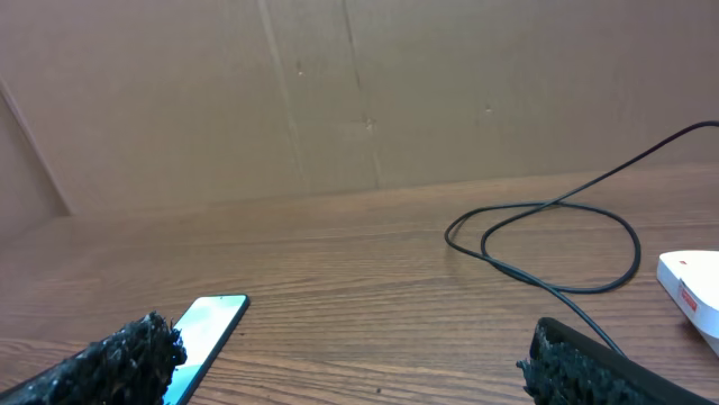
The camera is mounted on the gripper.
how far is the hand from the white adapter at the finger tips Approximately 35.2 cm
